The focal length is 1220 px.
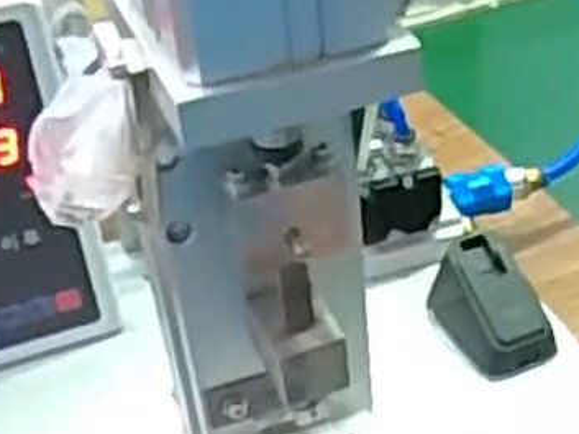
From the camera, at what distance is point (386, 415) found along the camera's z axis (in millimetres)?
533

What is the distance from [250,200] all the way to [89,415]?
24.3cm

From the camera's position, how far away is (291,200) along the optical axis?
40.2 centimetres

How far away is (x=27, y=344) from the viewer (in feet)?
1.968

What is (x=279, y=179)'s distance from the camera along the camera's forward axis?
39.7 centimetres

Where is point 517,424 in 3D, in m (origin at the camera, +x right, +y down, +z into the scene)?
(0.101, 0.092, 0.532)

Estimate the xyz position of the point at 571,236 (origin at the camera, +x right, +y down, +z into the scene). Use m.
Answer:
(0.160, 0.011, 0.681)

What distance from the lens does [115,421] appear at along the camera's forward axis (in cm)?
59.3

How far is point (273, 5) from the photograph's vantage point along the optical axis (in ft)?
1.089

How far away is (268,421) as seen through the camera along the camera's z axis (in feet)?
1.628

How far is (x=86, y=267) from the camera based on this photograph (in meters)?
0.592

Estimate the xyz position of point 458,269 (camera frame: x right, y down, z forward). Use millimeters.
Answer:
(80, 25, 578)

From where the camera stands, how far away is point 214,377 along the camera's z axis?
473 millimetres
